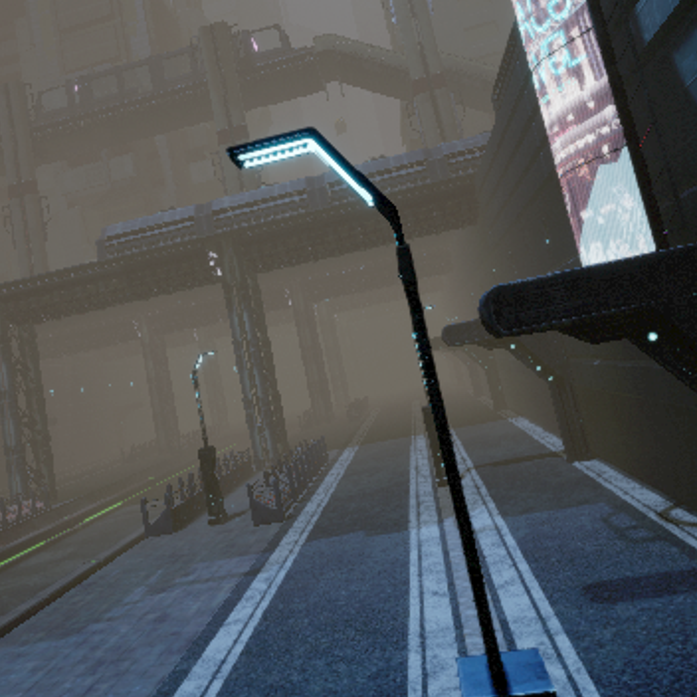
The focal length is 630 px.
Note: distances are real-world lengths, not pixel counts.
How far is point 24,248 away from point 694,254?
45846mm

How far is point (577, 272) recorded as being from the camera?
8.82m

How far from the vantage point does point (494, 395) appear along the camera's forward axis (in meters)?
38.6

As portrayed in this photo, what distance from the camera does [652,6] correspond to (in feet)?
31.6

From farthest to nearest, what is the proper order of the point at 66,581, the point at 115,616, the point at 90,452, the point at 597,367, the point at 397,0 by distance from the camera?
the point at 90,452 → the point at 397,0 → the point at 66,581 → the point at 597,367 → the point at 115,616

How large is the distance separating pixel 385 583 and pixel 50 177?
62753mm

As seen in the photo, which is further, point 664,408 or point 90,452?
point 90,452

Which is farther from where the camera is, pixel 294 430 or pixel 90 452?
pixel 90 452

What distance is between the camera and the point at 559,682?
846 cm

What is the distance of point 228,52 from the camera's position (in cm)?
4277

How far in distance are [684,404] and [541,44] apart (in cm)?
921

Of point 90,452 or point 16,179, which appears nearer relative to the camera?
point 16,179

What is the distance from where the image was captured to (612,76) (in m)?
10.7

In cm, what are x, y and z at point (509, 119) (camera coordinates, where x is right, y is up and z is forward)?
(526, 763, 2068)

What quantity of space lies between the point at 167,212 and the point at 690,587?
93.3 feet

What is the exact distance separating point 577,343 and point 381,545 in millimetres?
8351

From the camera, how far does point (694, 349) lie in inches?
348

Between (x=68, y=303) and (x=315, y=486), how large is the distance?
58.0ft

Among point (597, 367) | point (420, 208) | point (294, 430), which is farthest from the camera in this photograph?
point (294, 430)

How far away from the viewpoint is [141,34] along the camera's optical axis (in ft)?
192

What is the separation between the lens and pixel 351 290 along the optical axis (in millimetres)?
51987

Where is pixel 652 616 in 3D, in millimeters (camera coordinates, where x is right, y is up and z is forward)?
(4220, -3695, 9743)

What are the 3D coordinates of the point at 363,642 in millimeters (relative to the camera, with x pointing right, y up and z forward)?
(175, -4533, 10531)
